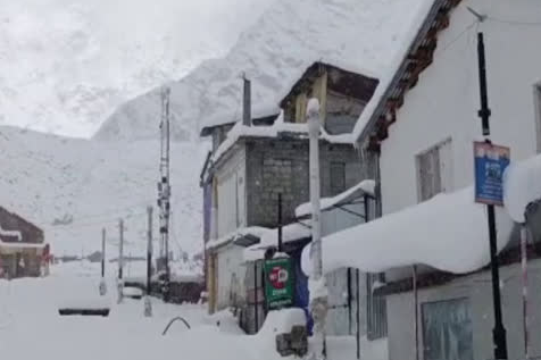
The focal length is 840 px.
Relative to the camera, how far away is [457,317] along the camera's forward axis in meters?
14.0

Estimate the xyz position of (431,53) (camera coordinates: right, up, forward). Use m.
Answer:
(2.96, 2.32, 15.38)

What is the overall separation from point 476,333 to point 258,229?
16.7 meters

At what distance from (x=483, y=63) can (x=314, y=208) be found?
409 centimetres

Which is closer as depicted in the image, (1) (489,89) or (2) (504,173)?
(2) (504,173)

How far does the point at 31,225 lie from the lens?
58227 mm

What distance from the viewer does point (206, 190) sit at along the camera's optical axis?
42.1 meters

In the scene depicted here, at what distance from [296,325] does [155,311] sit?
77.4 ft

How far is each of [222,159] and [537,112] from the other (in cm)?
2303

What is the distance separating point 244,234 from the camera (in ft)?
97.5

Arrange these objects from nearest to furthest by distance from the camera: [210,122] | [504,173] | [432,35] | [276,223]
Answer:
[504,173] < [432,35] < [276,223] < [210,122]

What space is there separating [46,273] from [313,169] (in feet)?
158

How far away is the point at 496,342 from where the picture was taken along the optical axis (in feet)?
32.9

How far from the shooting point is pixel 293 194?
31.2 metres

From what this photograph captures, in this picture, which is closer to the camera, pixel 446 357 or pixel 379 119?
pixel 446 357

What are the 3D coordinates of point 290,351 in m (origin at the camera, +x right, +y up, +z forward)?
(0.35, -2.98, 14.72)

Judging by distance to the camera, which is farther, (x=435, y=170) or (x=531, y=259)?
(x=435, y=170)

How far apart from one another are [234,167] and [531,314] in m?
21.9

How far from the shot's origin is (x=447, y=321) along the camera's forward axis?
14.4 metres

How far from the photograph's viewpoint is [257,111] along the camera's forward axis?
122 feet

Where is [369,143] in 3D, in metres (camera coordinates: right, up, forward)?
(2.14, 0.78, 18.04)

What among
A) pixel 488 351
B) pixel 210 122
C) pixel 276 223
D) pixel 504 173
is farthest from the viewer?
pixel 210 122

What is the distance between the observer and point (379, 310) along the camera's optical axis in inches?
811
